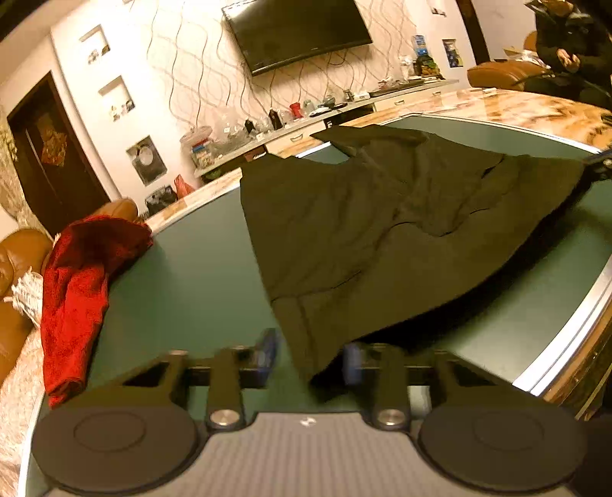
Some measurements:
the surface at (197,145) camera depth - 201cm
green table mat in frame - Yes
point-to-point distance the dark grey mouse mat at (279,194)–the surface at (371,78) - Can't see any dark grey mouse mat
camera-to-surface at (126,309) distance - 34cm
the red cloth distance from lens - 36cm
